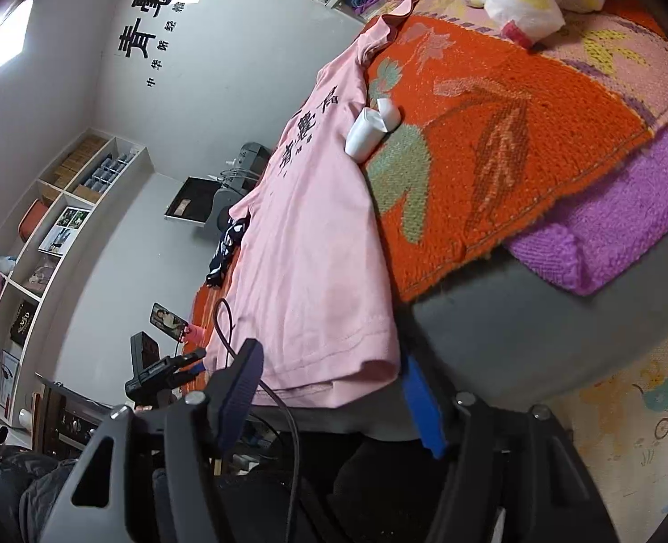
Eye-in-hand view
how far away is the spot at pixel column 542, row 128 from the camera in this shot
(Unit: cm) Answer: Roughly 7.1cm.
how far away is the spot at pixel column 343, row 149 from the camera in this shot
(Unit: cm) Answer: Roughly 23.1cm.
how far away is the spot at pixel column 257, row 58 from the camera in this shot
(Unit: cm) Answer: Roughly 107.4cm.
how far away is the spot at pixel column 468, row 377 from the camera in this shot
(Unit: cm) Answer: Roughly 10.9cm.
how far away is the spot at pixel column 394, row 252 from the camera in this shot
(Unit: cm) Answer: Roughly 13.9cm.
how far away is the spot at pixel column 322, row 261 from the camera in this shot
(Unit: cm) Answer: Roughly 18.9cm.
